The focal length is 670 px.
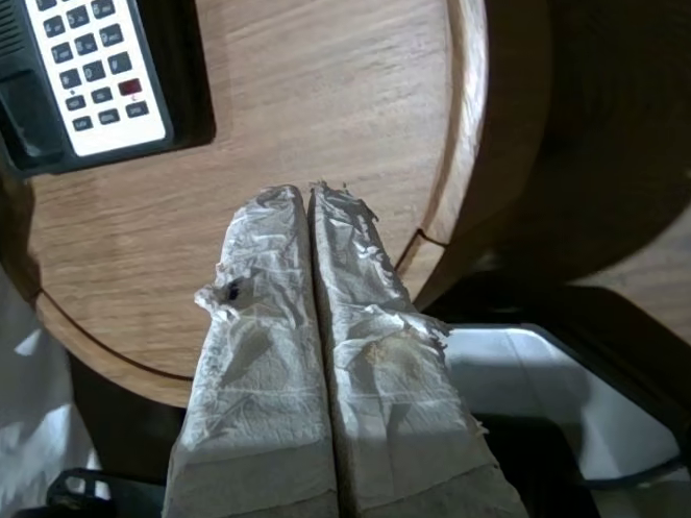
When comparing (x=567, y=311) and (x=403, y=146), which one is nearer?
(x=403, y=146)

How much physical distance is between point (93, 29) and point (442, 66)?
19.1 cm

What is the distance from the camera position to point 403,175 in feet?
1.082

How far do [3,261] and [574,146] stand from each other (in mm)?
681

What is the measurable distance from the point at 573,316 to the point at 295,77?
2.275 feet

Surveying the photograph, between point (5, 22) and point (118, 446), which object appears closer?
point (5, 22)

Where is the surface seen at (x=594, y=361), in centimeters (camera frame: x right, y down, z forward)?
(23.4, 9.7, 68.4)

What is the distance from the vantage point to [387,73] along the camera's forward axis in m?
0.322

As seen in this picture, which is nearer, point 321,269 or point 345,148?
point 321,269

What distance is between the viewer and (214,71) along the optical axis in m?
0.368

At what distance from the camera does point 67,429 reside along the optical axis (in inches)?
34.67

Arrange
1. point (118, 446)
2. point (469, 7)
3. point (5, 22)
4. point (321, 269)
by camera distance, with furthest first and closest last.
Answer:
point (118, 446) → point (5, 22) → point (469, 7) → point (321, 269)

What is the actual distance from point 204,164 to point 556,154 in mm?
611

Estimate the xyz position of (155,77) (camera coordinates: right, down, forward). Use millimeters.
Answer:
(-102, -97, 347)

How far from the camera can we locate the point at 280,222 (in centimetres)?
11.2

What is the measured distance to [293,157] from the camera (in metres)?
0.357

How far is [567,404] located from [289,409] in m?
0.666

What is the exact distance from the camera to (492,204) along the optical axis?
37.5 centimetres

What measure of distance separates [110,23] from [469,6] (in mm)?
187

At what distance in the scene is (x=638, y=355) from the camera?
0.912 meters

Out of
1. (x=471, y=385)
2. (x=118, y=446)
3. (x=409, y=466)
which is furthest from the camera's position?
(x=118, y=446)

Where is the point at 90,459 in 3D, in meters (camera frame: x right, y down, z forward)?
(-0.361, 0.284, 0.912)

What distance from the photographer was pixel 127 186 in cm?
42.3
